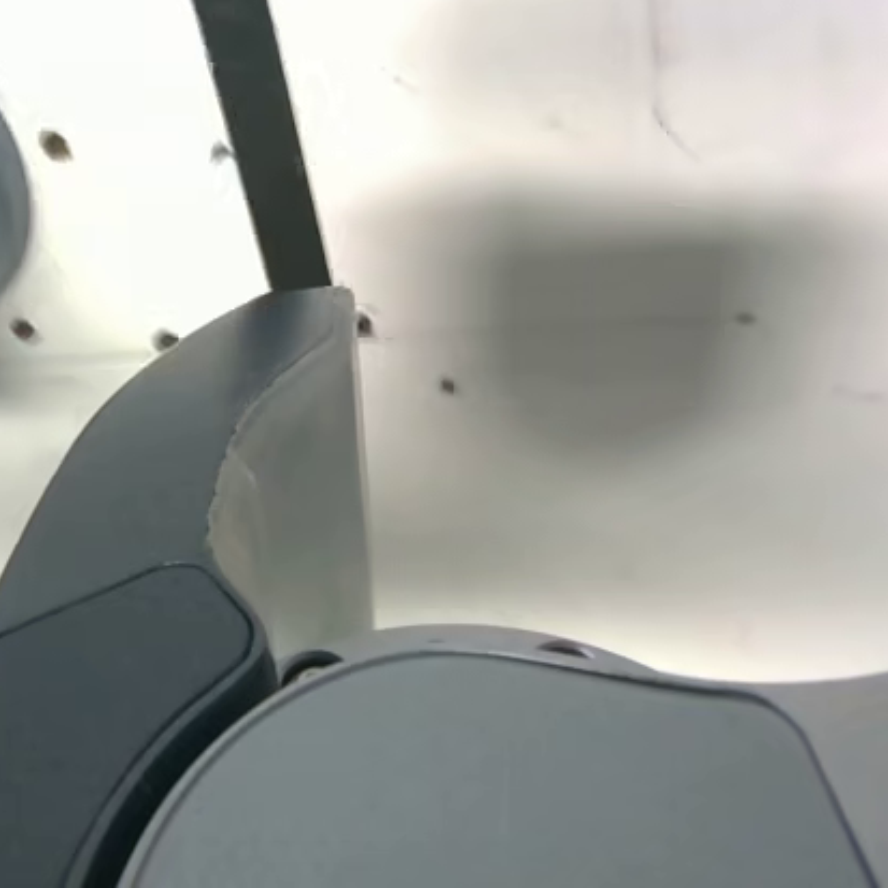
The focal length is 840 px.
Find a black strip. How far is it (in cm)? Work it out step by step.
Pixel: (241, 74)
Endpoints: (214, 77), (281, 61)
Apparent size = √((281 - 214)² + (77 - 61)²) = 69 px
True size ≈ 1.9 cm
Distance = focal length · true size / apparent size = 840 · 1.9 / 69 = 23.1 cm
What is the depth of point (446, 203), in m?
0.233
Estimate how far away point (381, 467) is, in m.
0.292
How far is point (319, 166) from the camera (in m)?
0.233
